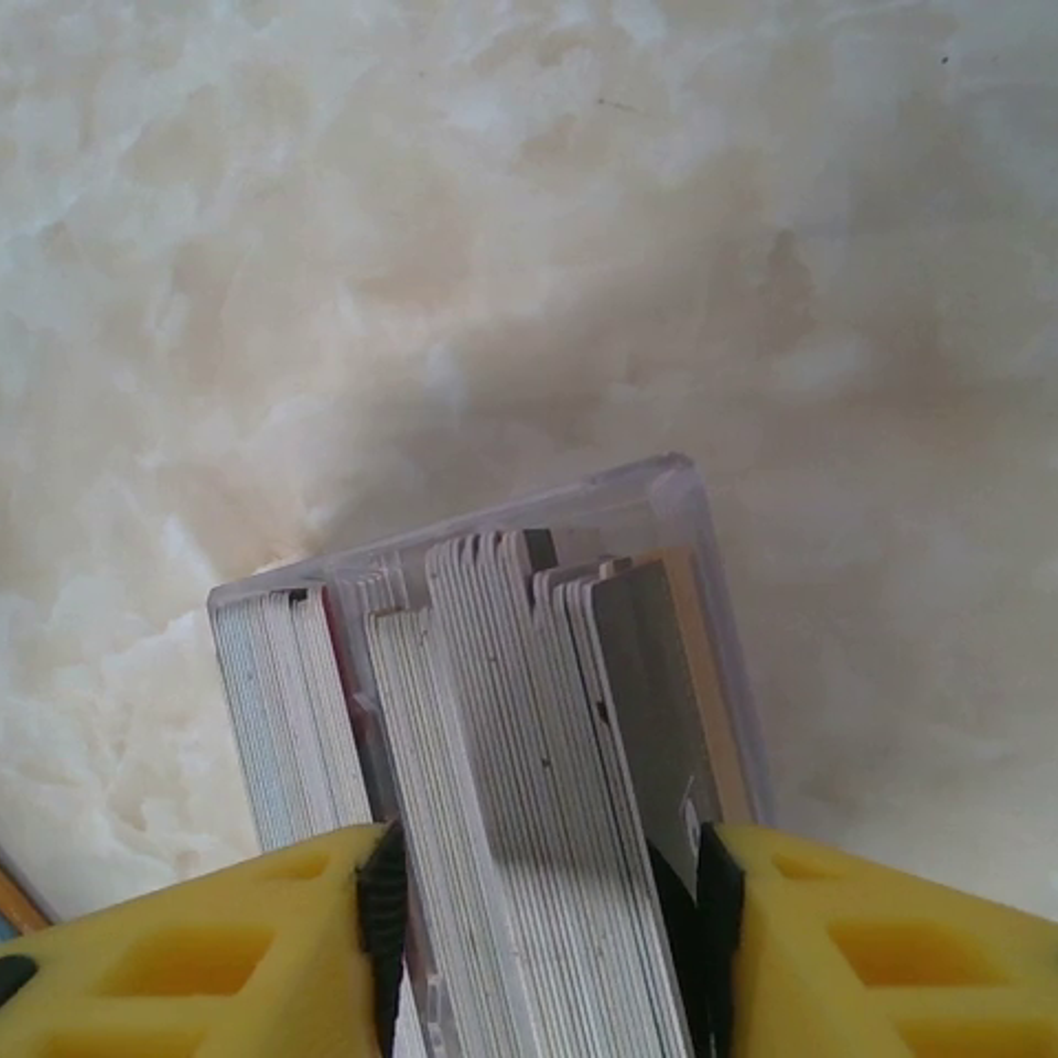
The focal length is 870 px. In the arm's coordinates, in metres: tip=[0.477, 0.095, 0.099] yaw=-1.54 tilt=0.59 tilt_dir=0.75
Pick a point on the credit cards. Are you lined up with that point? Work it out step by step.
Credit cards: at (527, 752)
Spot straight below the gripper: (560, 858)
Gap right in the picture ≈ -0.004 m
Gap up in the picture ≈ 0.012 m
Picture right, in the arm's axes = (cos(yaw), sin(yaw)) = (cos(-1.54), sin(-1.54)) = (0.031, -1.000)
Picture up, in the arm's axes = (-sin(yaw), cos(yaw)) = (1.000, 0.031)
Move = gap right · picture right + gap up · picture up = -0.004 · (0.031, -1.000) + 0.012 · (1.000, 0.031) = (0.012, 0.004) m
New position = tip + move = (0.477, 0.095) + (0.012, 0.004) = (0.489, 0.099) m
Length of the move = √(0.012² + 0.004²) = 0.013 m
Lined up (within 0.02 m)? 0.013 < 0.02, so yes
